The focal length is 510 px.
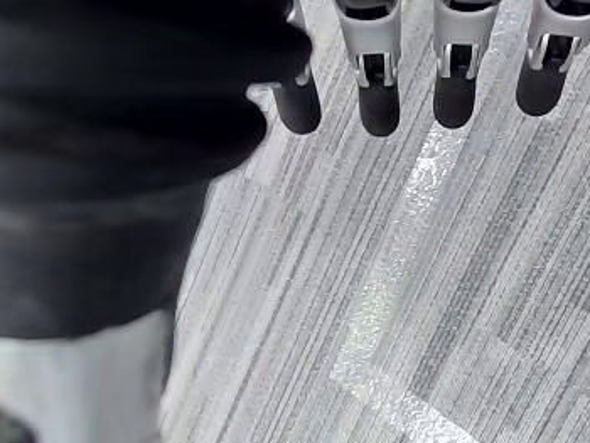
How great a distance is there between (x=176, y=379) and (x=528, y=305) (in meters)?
0.65

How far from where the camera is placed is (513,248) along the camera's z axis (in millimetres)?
603

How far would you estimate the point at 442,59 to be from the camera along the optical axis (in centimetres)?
15.0

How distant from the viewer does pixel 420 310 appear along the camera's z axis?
0.68 meters

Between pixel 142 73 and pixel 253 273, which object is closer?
pixel 142 73

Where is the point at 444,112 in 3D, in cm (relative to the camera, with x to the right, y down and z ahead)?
(5.2, -3.9, 17.3)

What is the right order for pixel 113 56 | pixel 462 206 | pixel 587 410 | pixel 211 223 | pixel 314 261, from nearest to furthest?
1. pixel 113 56
2. pixel 587 410
3. pixel 462 206
4. pixel 314 261
5. pixel 211 223

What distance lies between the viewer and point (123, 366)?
70 millimetres

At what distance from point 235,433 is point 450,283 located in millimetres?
459

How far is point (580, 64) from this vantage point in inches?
22.15

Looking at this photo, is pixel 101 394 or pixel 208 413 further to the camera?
pixel 208 413

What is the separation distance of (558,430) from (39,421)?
2.084 feet

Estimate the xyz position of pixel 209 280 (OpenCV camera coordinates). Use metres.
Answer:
(-0.148, 0.104, 0.933)

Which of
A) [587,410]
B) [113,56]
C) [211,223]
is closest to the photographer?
[113,56]

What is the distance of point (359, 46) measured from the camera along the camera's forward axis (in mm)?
144

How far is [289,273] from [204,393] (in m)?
0.28

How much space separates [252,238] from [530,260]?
1.498 feet

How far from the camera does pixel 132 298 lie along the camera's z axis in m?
0.07

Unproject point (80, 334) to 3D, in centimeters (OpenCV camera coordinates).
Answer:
(-2.5, 1.3, 6.5)

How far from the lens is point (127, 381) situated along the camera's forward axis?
2.83 inches

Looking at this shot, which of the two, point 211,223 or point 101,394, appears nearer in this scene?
point 101,394

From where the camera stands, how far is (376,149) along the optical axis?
0.73m

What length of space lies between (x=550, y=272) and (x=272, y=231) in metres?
0.44
